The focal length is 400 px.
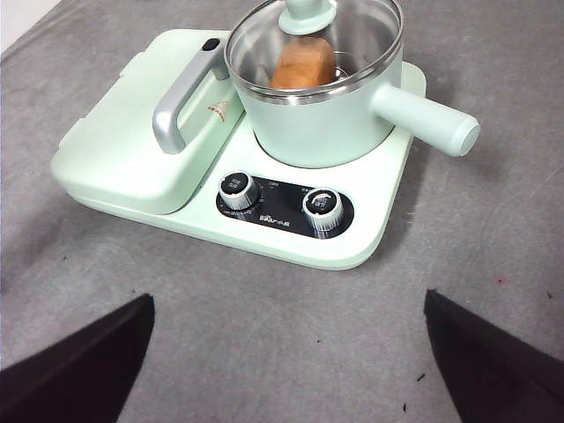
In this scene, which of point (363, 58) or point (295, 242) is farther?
point (363, 58)

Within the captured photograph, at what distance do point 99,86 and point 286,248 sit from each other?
497 mm

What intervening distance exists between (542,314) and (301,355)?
7.71 inches

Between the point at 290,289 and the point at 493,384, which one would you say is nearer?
the point at 493,384

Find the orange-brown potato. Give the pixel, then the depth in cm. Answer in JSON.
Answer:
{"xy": [303, 63], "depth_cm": 34.1}

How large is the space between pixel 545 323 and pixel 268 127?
0.278 meters

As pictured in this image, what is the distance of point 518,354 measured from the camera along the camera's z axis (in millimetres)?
83

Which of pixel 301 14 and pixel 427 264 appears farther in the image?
pixel 427 264

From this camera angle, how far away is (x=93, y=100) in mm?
633

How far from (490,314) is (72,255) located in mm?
435

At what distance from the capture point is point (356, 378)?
12.56 inches

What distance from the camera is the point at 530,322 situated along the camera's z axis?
1.035ft

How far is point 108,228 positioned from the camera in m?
0.470

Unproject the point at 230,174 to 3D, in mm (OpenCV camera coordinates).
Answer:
(-55, -34, 372)

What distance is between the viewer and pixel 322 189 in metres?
0.340

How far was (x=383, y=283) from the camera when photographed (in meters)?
0.359

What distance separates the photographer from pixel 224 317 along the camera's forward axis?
0.374 meters

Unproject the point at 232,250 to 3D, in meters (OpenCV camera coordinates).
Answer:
(-0.060, 0.042, 0.414)
